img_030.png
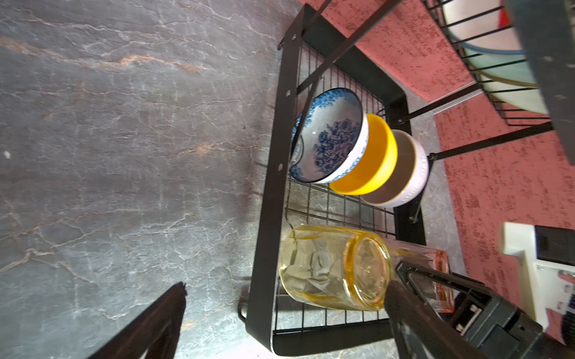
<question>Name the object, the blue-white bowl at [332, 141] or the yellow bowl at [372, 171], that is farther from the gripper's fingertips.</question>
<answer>The blue-white bowl</answer>
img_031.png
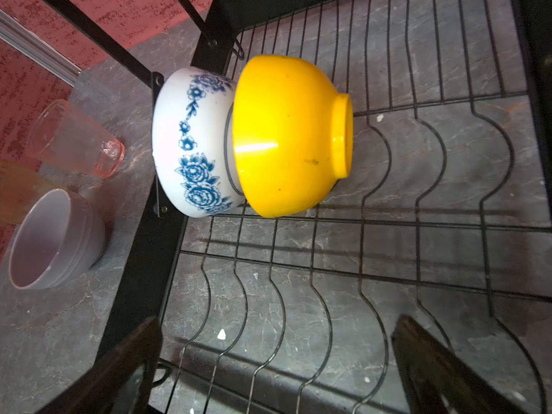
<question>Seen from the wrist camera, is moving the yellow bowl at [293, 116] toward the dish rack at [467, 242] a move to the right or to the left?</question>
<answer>Right</answer>
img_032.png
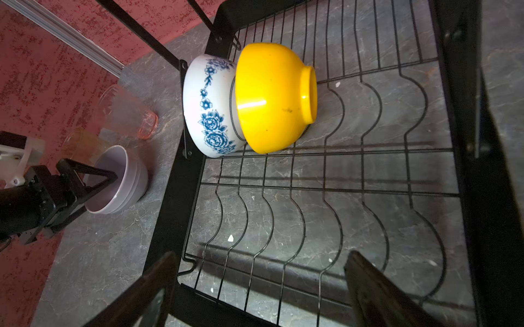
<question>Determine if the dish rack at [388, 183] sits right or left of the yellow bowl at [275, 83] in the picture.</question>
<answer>Right</answer>
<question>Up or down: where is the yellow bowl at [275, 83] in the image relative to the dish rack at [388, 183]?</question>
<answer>Up</answer>
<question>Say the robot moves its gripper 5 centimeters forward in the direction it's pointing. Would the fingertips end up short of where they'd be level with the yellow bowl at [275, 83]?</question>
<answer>Yes</answer>
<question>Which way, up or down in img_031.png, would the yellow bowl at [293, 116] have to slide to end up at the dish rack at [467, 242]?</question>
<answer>Down</answer>
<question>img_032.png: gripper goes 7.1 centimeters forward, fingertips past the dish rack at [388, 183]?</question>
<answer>No</answer>
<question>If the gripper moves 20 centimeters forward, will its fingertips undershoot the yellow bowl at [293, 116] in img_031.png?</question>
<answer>No</answer>
